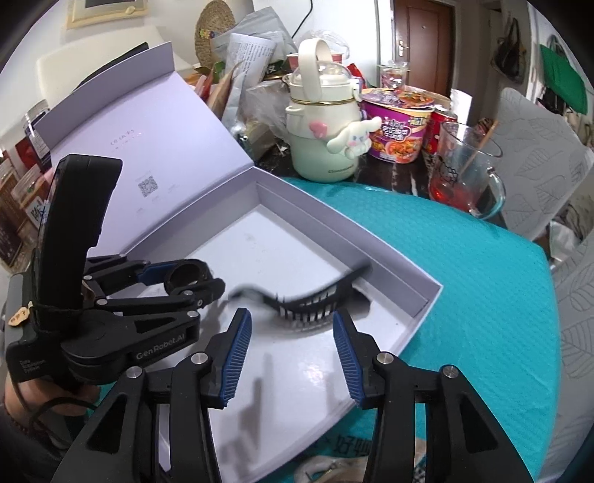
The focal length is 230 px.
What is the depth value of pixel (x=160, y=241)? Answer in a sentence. The distance from the camera to pixel (x=160, y=241) is 0.206 meters.
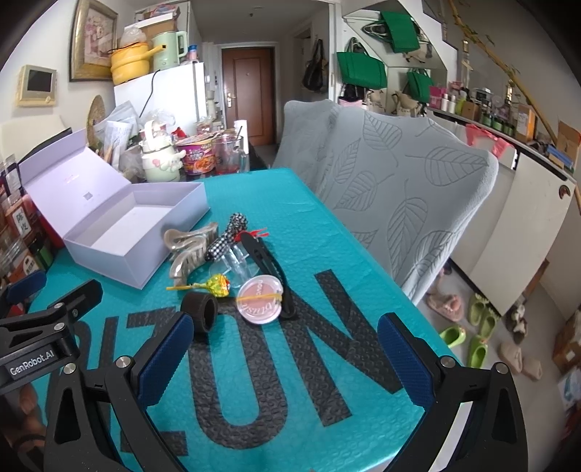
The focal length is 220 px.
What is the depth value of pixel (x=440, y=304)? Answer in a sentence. The distance from the camera to pixel (x=440, y=304) is 1.043 meters.
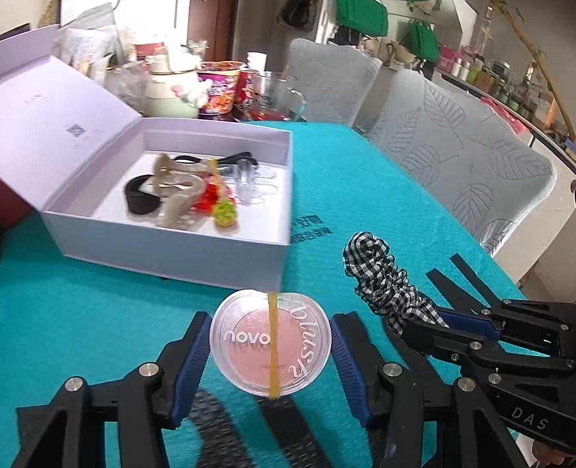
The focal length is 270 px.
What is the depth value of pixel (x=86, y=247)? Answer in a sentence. The distance from the camera to pixel (x=86, y=247) is 0.188 meters.
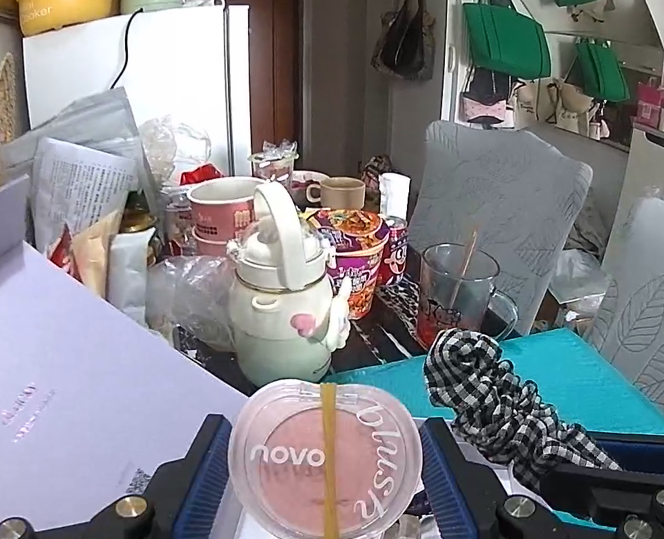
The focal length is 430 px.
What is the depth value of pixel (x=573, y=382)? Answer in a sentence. The distance from the camera to pixel (x=573, y=382) is 0.393 meters.
